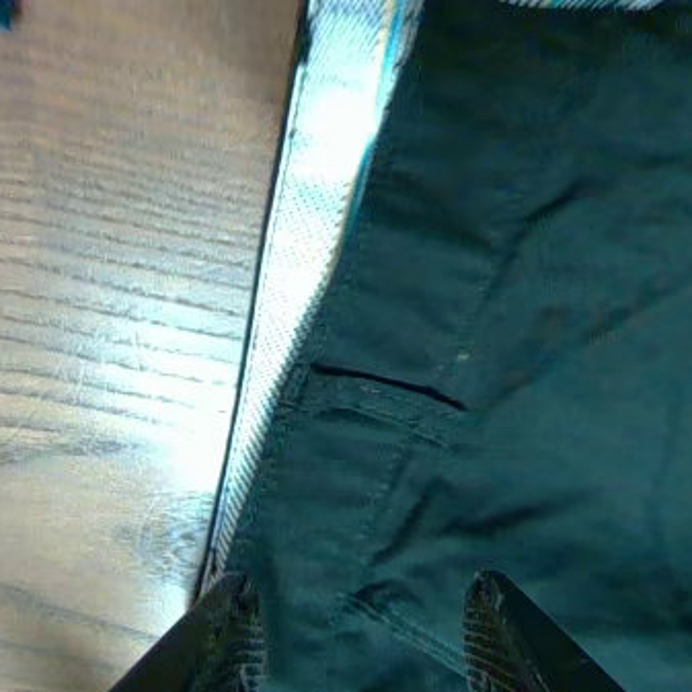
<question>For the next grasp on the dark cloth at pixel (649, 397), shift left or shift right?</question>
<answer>Right.</answer>
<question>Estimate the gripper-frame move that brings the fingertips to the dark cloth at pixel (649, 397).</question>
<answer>8.5 cm right, then 2.1 cm down, then 10.2 cm forward.</answer>
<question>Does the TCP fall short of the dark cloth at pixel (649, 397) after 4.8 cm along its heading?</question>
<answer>Yes.</answer>
